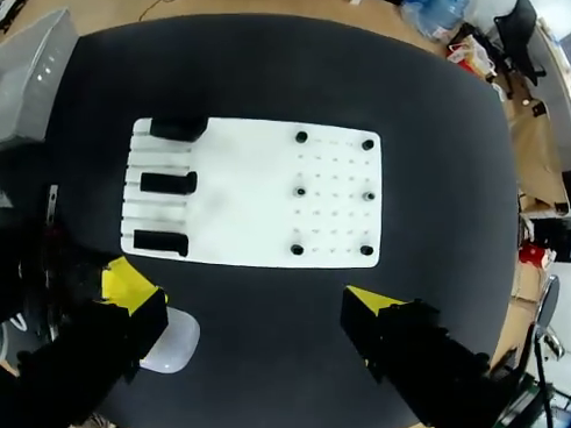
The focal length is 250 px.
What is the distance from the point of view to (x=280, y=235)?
258 mm

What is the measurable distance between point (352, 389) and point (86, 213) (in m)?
0.426

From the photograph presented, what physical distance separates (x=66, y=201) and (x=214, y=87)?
0.250 m

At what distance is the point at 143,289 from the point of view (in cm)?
11.5

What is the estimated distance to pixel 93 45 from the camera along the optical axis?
0.777 ft

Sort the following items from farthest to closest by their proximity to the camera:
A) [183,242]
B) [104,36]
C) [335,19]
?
[335,19]
[104,36]
[183,242]

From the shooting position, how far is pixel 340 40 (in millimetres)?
283

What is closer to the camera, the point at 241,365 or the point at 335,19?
the point at 241,365

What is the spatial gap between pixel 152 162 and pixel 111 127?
0.092 m

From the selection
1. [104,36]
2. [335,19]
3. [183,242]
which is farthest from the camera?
[335,19]

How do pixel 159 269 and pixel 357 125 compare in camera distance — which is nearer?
pixel 159 269

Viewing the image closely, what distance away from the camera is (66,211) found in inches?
9.09

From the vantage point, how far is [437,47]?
46.31 inches

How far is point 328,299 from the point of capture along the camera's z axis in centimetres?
26.9

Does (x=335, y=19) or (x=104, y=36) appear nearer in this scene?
(x=104, y=36)

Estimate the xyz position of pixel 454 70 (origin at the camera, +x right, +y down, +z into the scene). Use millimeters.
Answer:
(316, -253, 311)

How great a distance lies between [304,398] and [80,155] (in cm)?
44.4

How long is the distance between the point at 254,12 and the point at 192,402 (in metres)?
1.622

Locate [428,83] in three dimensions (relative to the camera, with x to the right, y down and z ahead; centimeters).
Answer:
(23.1, -20.0, 29.9)

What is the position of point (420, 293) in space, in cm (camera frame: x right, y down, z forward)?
(18.4, 10.8, 28.4)

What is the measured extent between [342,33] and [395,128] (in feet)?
0.538

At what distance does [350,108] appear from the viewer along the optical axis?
0.917 ft

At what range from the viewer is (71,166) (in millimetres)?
233
